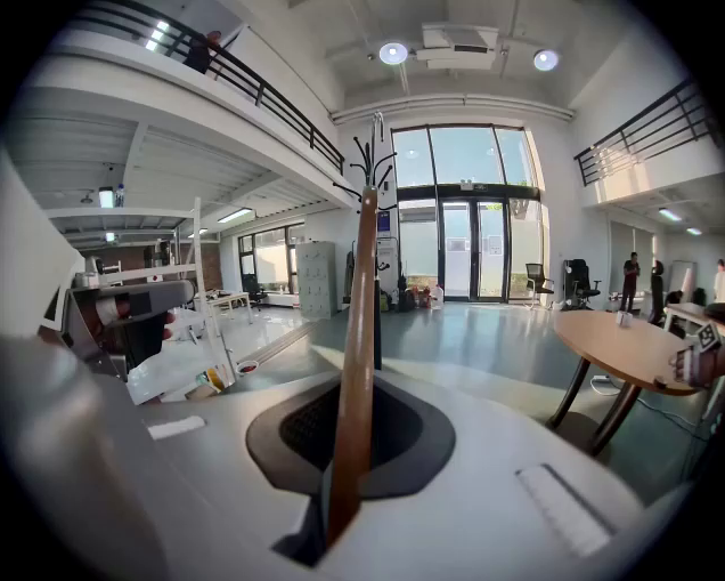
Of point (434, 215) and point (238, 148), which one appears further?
point (434, 215)

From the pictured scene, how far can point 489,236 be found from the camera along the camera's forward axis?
323.4 cm

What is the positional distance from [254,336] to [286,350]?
4.135 ft

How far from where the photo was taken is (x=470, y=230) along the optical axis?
334.5 centimetres

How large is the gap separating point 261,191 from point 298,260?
1748 mm

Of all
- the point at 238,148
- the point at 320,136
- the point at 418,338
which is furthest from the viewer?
the point at 320,136

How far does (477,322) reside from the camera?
2523mm

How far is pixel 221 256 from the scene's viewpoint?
17.828 ft

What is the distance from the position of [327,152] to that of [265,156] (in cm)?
221.2

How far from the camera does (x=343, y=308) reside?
4.269 meters

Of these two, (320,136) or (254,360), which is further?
(320,136)

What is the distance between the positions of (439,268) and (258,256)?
17.997ft

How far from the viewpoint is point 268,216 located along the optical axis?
446.6 centimetres

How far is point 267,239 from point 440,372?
568.2 centimetres

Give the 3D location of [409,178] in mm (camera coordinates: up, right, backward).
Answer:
(2582, 1099, -3490)

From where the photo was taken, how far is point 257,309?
4.778 m

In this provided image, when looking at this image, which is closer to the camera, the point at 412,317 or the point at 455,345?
the point at 455,345

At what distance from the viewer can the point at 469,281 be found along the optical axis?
11.674ft

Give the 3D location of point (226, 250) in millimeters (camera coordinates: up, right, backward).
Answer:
(1452, -5048, -5317)

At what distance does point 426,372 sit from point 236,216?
13.892 feet

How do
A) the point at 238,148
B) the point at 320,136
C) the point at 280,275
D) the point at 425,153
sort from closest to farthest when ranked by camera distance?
the point at 238,148
the point at 320,136
the point at 425,153
the point at 280,275

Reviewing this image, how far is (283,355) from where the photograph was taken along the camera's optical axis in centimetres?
205.8

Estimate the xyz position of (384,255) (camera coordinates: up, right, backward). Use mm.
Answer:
(780, 491, -3734)
